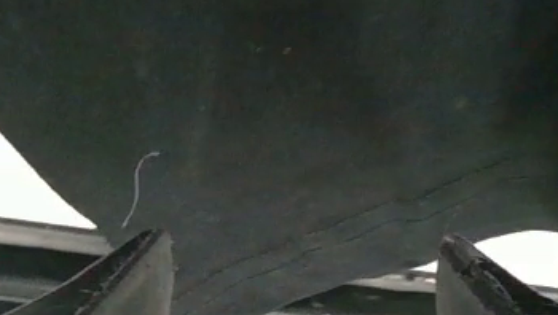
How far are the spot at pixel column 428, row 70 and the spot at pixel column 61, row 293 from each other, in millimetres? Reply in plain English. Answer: It comes to 86 millimeters.
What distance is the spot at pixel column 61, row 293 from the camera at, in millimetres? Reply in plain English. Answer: The camera is 105 millimeters from the spot at pixel column 61, row 293.
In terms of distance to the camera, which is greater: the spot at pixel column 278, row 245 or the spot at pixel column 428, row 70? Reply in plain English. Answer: It would be the spot at pixel column 278, row 245.
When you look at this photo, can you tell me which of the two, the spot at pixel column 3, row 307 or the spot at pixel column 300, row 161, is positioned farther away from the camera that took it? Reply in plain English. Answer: The spot at pixel column 3, row 307 is more distant.
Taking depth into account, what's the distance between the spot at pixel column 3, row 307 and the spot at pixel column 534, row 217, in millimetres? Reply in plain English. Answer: They're about 151 millimeters apart.
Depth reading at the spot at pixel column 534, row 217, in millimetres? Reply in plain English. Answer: 173 millimeters from the camera.
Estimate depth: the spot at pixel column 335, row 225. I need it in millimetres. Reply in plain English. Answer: It's roughly 179 millimeters from the lens.
